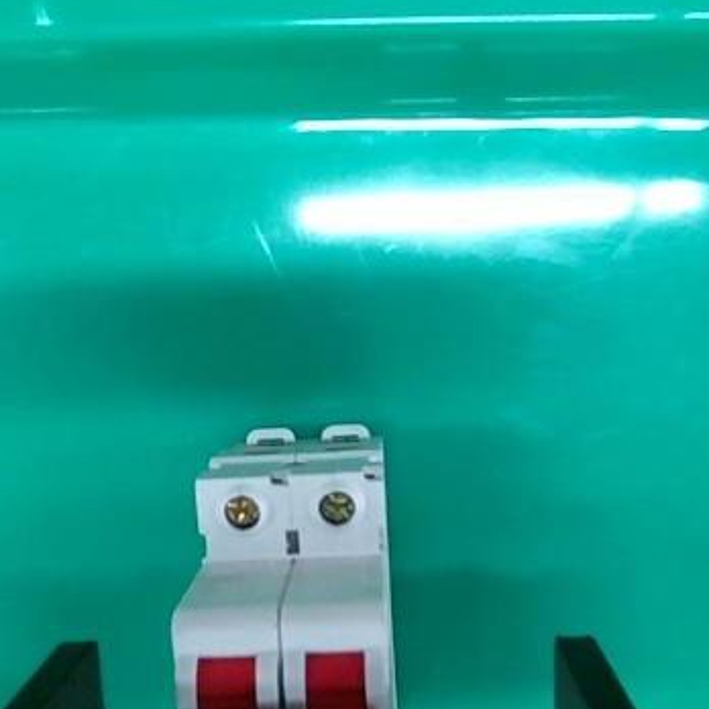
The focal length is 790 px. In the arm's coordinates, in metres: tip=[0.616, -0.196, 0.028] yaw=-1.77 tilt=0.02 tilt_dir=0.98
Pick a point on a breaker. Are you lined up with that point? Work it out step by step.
Breaker: pixel (282, 624)
Spot straight below the gripper: (327, 654)
Error right in the image ≈ -0.006 m
Error up in the image ≈ 0.019 m
Image right, in the arm's axes = (cos(yaw), sin(yaw)) = (cos(-1.77), sin(-1.77)) = (-0.198, -0.980)
Image up, in the arm's axes = (-sin(yaw), cos(yaw)) = (0.980, -0.198)
Move = error right * image right + error up * image up = -0.006 * (-0.198, -0.980) + 0.019 * (0.980, -0.198) = (0.020, 0.002) m
Target = tip + move = (0.616, -0.196) + (0.020, 0.002) = (0.636, -0.194) m
Distance to move = sqrt(0.020^2 + 0.002^2) = 0.02010 m
Lined up (within 0.02 m)? 0.02010 >= 0.02, so no
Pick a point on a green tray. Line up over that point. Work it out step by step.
Green tray: pixel (648, 241)
Spot straight below the gripper: (327, 654)
Error right in the image ≈ 0.075 m
Error up in the image ≈ 0.085 m
Image right, in the arm's axes = (cos(yaw), sin(yaw)) = (cos(-1.77), sin(-1.77)) = (-0.198, -0.980)
Image up, in the arm's axes = (-sin(yaw), cos(yaw)) = (0.980, -0.198)
Move = error right * image right + error up * image up = 0.075 * (-0.198, -0.980) + 0.085 * (0.980, -0.198) = (0.068, -0.090) m
Target = tip + move = (0.616, -0.196) + (0.068, -0.090) = (0.684, -0.286) m
Distance to move = sqrt(0.068^2 + (-0.090)^2) = 0.113 m
Already lined up (within 0.02 m)? 0.113 >= 0.02, so no
